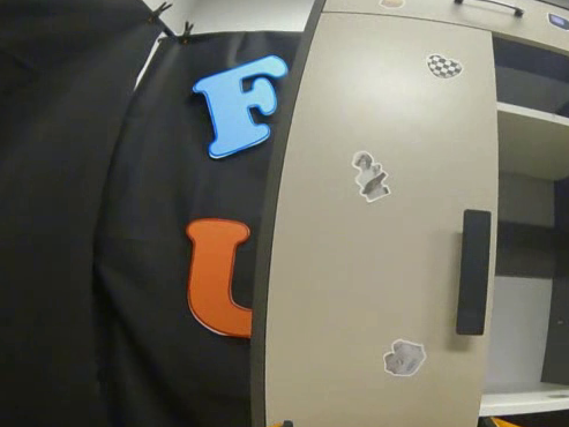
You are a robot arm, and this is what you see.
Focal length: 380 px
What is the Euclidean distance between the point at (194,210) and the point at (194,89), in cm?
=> about 38.5 cm
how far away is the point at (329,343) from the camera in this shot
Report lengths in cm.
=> about 34.9 cm
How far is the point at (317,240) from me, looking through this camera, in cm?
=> about 37.2 cm
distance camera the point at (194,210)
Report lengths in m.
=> about 0.855 m
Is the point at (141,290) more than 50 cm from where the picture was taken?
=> yes
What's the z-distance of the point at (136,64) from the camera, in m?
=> about 0.858 m
